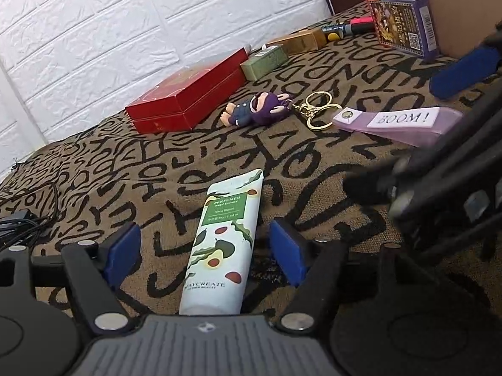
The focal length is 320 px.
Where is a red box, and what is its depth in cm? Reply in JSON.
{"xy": [189, 96], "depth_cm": 30.2}
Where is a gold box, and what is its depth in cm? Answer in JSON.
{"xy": [298, 41], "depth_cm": 36.3}
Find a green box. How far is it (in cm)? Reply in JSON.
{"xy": [262, 60], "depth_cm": 35.0}
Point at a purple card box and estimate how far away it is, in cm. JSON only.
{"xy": [402, 23], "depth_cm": 23.4}
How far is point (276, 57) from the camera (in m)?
0.357
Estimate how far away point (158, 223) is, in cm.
19.9
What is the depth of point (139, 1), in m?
0.472
